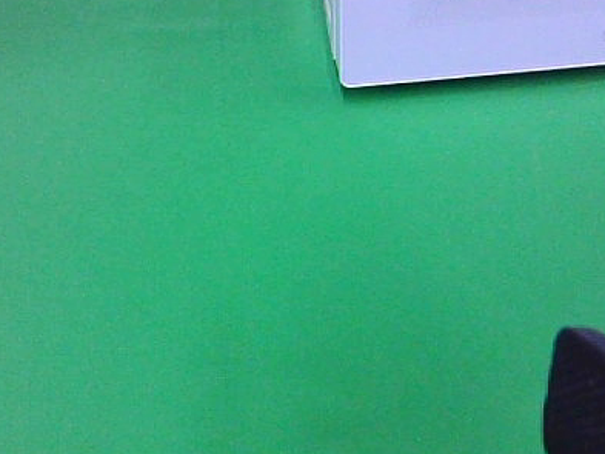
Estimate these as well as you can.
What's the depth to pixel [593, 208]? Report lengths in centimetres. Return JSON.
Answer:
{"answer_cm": 47.2}
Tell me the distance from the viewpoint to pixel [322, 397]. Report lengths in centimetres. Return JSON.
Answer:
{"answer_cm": 40.2}
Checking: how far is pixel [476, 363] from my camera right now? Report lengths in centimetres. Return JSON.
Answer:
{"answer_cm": 41.0}
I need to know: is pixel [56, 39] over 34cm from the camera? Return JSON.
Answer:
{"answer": true}
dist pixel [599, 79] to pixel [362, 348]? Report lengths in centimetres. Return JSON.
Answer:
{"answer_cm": 27.1}
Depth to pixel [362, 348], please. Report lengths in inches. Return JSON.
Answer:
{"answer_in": 16.5}
